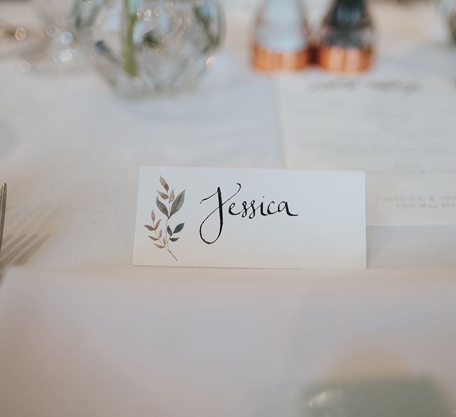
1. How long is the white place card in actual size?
89 millimetres
